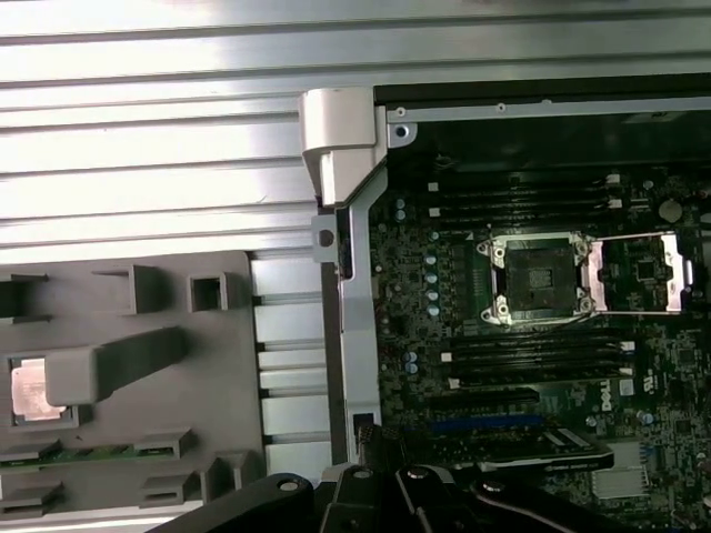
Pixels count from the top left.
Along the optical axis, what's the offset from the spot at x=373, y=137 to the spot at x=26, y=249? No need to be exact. The gap is 165 mm.
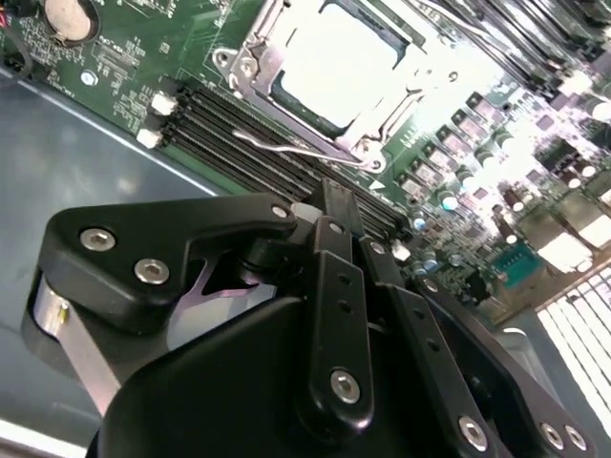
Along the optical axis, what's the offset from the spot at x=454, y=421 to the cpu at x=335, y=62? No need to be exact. The gap is 105 mm.
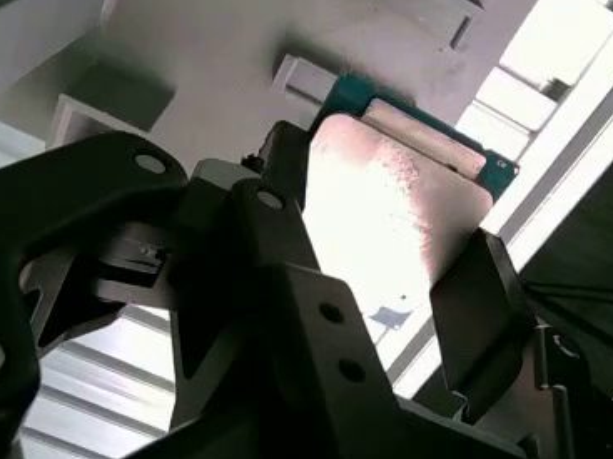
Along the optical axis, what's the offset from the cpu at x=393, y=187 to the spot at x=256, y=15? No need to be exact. The gap is 106 mm.
